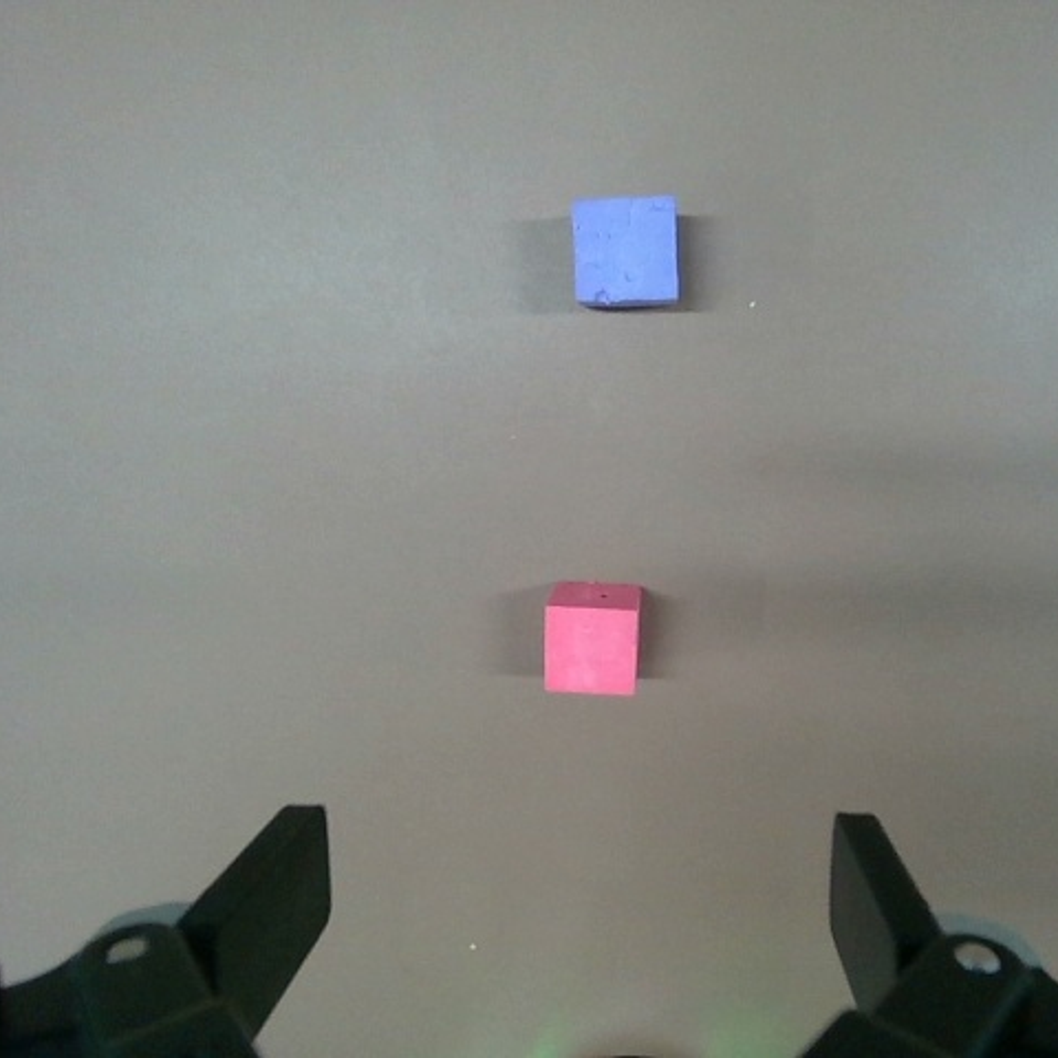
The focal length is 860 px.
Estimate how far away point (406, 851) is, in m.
0.662
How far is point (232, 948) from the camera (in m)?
0.116
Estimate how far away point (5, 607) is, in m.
0.630
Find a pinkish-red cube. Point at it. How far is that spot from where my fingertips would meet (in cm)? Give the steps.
Where the fingertips would meet: pixel (581, 861), depth ≈ 16.4 cm
Pinkish-red cube: pixel (591, 618), depth ≈ 55.6 cm
Forward = object depth − fingertip depth = 55.6 − 16.4 = 39.2 cm
Right of the fingertips ≈ -1.8 cm
Down from the fingertips ≈ -1.0 cm
Total distance = √(forward² + right² + down²) = √(39.2² + (-1.8)² + (-1.0)²) = 39.3 cm
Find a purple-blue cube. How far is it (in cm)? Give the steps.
Position in the image: (624, 236)
Edges: (624, 200), (627, 308)
Span in the image = √((627 − 624)² + (308 − 200)²) = 108 px
True span ≈ 6.2 cm
Depth = focal length × true span / span in the image = 860 × 6.2 / 108 = 49.4 cm
